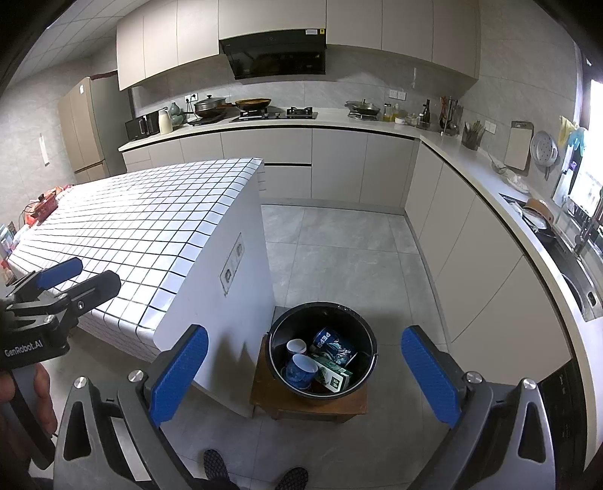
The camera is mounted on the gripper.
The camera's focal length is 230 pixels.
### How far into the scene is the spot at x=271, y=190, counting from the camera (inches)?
78.4

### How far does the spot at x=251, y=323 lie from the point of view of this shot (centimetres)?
87.5

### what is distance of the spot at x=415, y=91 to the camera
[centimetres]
155.2

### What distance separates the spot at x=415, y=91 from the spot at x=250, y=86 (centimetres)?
157.7

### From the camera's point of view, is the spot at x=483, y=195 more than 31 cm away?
yes

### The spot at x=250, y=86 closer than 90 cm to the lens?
no

